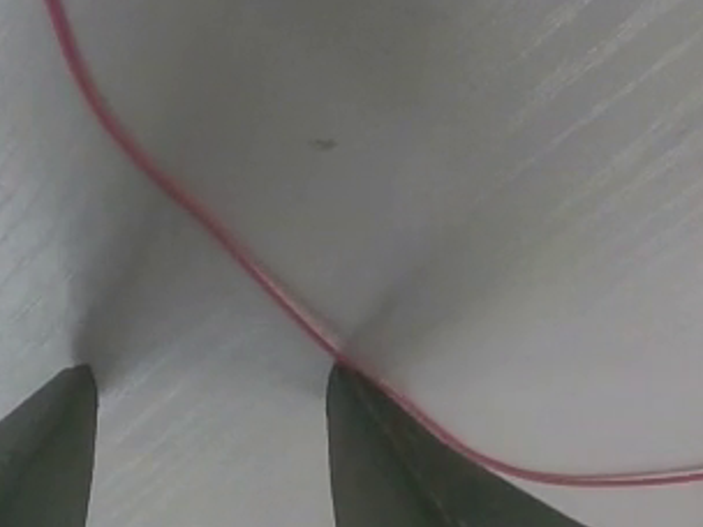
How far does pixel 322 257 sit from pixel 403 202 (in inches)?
0.58

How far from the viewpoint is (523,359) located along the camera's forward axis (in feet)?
0.506

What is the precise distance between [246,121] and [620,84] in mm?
49

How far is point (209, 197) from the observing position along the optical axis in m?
0.127

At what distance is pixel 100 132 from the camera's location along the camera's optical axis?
0.386 ft

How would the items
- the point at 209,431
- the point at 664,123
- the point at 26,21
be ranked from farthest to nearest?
1. the point at 209,431
2. the point at 664,123
3. the point at 26,21

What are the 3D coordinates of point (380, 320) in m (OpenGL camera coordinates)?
(0.004, -0.009, -0.145)

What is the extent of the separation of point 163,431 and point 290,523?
0.037m

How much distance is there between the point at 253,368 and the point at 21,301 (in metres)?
0.039

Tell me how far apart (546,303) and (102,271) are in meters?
0.069

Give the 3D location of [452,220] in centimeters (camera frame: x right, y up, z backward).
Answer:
(1.4, 0.6, -13.4)

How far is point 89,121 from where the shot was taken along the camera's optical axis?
116mm

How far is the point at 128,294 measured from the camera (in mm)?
135

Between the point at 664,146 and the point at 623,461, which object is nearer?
the point at 664,146

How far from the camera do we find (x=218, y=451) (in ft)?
0.528

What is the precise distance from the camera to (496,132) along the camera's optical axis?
12.6 centimetres

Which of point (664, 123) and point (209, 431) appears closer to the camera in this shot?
point (664, 123)

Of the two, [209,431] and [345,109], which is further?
[209,431]

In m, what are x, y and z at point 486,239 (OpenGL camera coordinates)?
(0.019, 0.003, -0.137)

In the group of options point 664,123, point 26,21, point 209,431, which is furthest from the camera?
point 209,431

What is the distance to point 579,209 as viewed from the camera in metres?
0.136

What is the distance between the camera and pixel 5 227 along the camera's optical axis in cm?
12.5
